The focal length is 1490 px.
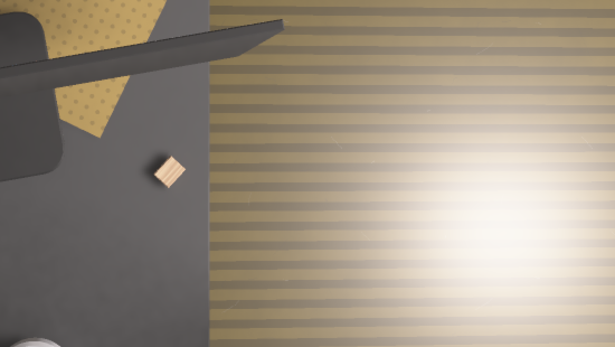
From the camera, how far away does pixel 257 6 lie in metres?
2.28

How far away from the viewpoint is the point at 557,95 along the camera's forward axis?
2350 millimetres

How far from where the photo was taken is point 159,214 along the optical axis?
1.56 meters

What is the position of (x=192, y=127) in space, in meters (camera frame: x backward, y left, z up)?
(-1.561, 0.121, 0.049)

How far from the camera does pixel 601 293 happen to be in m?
2.37

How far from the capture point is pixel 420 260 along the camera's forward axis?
7.631 feet

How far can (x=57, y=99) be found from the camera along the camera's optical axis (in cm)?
153.8

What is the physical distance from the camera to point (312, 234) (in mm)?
2301

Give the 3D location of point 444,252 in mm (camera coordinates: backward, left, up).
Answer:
(-2331, -214, -123)

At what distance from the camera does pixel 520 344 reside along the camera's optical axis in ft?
7.71

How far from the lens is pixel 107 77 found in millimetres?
1388
